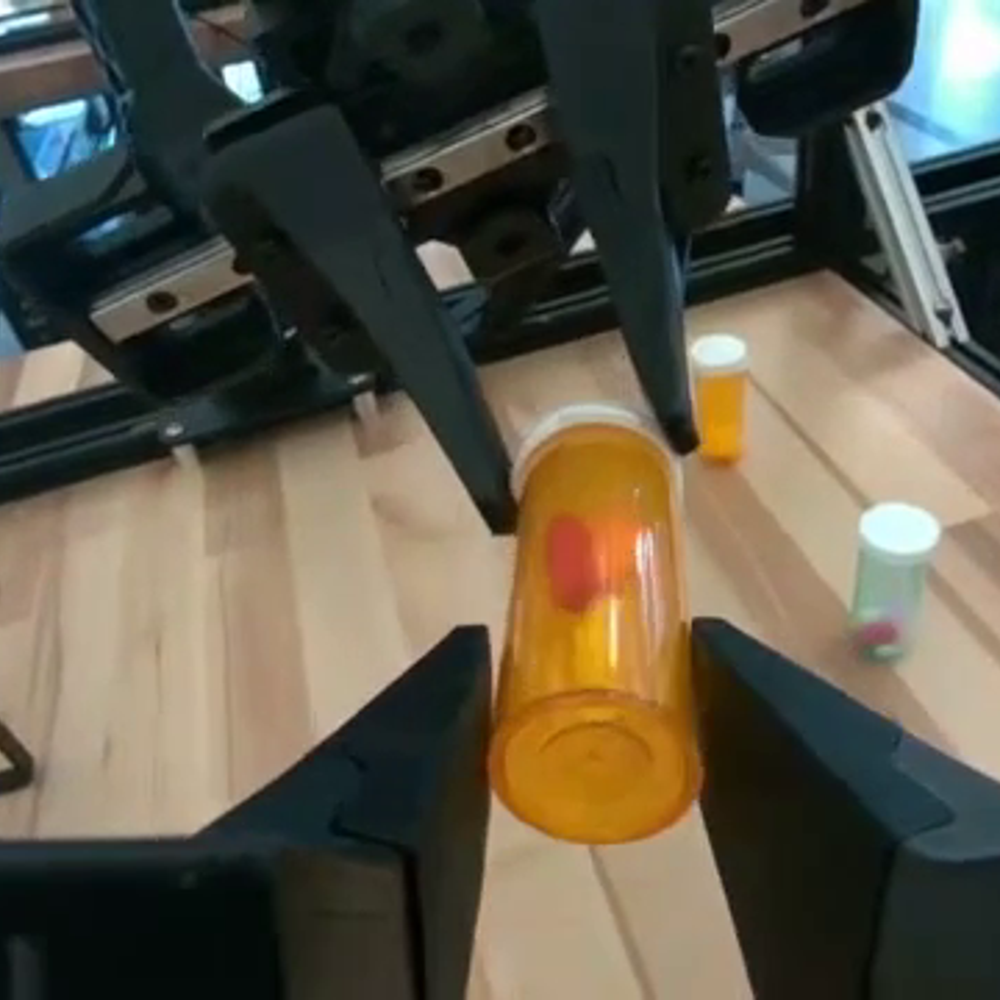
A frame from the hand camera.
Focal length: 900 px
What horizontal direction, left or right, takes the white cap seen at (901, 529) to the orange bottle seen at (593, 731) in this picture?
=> Left
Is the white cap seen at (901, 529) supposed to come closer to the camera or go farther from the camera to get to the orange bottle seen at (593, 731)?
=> Closer
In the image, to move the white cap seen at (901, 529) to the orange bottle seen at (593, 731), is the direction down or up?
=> Down
